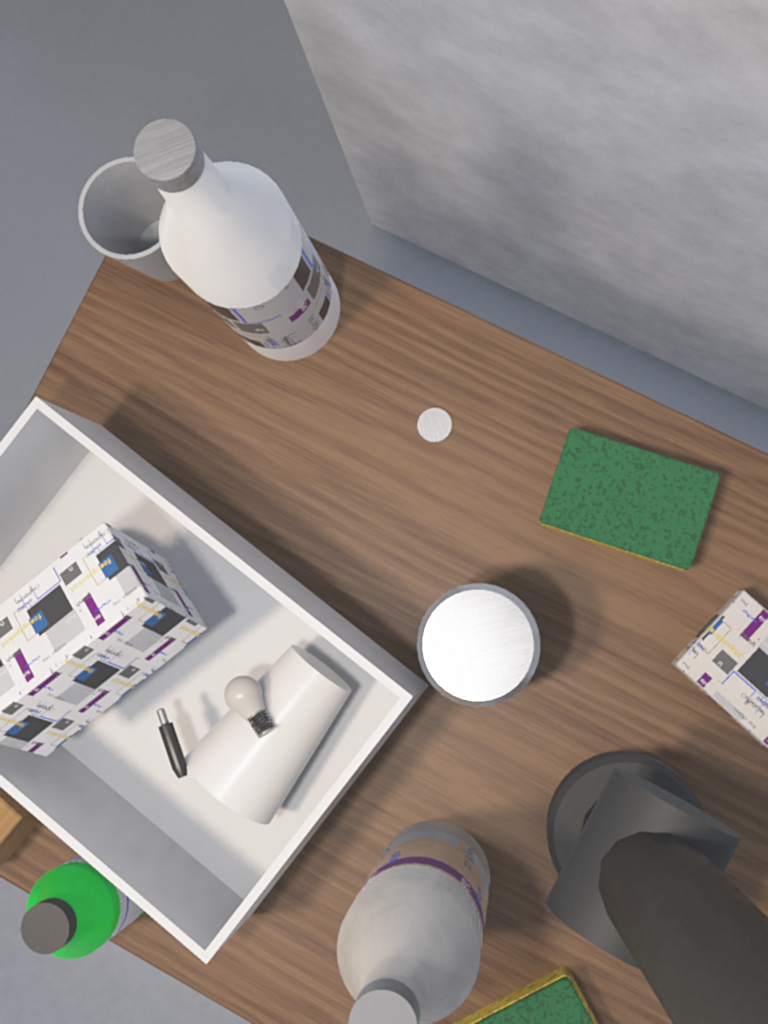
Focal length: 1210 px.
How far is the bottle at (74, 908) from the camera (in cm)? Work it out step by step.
True size ~ 6.3 cm
Edge pixels: (27, 945), (110, 881)
Apparent size = sqrt((110 - 27)**2 + (945 - 881)**2) = 105 px
Depth = focal length * true size / apparent size = 1210 * 6.3 / 105 = 72.6 cm
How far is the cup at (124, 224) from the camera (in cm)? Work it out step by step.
True size ~ 7.0 cm
Edge pixels: (113, 161), (132, 267)
Apparent size = sqrt((132 - 113)**2 + (267 - 161)**2) = 108 px
Depth = focal length * true size / apparent size = 1210 * 7.0 / 108 = 78.4 cm
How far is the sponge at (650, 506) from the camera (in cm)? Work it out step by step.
True size ~ 10.3 cm
Edge pixels: (554, 475), (704, 523)
Apparent size = sqrt((704 - 554)**2 + (523 - 475)**2) = 157 px
Depth = focal length * true size / apparent size = 1210 * 10.3 / 157 = 79.4 cm
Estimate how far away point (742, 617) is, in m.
0.79
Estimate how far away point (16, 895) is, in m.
1.55
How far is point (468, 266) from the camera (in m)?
1.54
